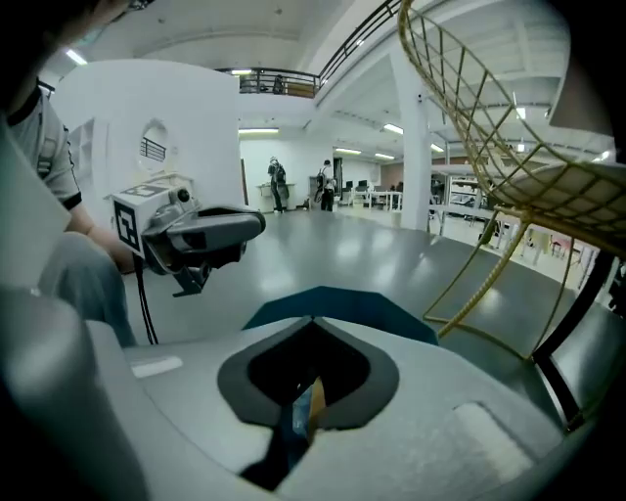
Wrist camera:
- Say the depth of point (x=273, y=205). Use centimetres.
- Roughly 394.3 centimetres.
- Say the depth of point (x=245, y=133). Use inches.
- Roughly 133.6 inches.
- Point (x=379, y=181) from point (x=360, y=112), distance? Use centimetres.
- Roughly 372.6 centimetres.
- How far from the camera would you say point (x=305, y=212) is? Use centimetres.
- Roughly 342.3 centimetres.
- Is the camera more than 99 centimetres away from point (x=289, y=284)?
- No.
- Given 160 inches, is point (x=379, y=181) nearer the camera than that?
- No.
